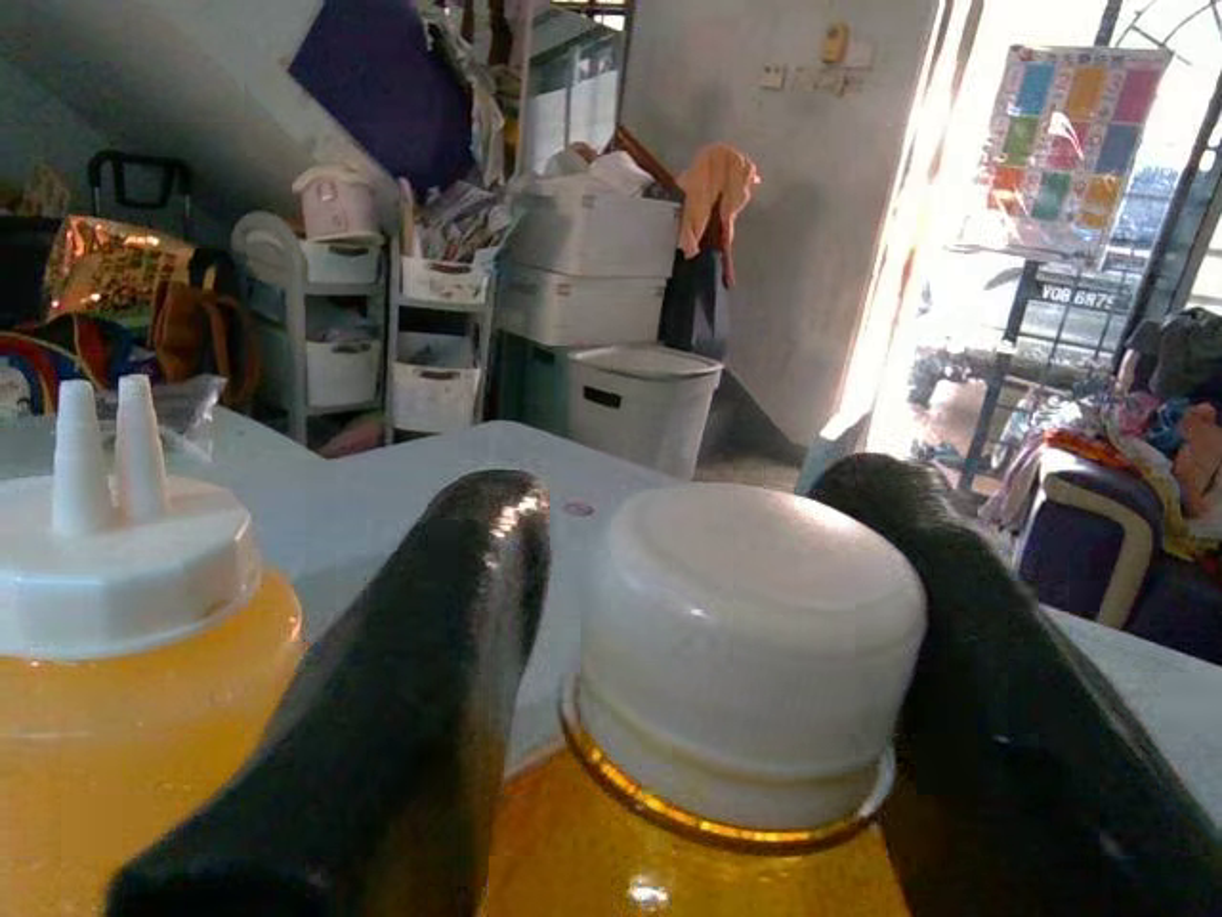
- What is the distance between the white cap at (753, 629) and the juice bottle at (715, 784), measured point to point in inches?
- My estimate is 0.6 inches.
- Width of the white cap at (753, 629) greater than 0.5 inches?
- Yep.
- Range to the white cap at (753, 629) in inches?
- Looks like 2.5 inches.
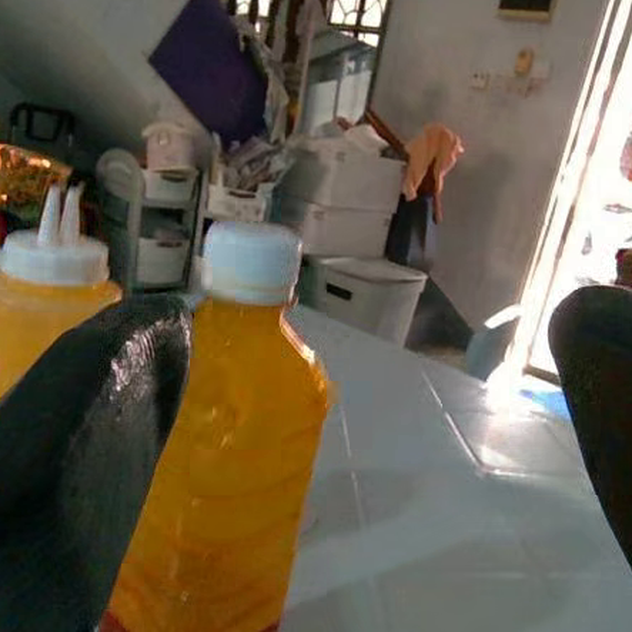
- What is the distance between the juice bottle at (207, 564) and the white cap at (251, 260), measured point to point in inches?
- My estimate is 3.5 inches.
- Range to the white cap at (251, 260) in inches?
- Looks like 6.3 inches.
